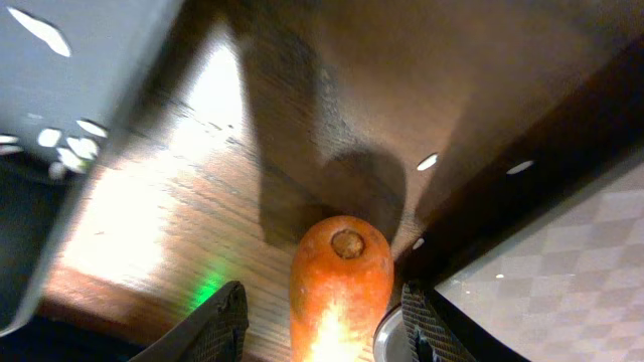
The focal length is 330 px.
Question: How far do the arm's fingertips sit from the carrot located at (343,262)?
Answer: Close to 16 millimetres.

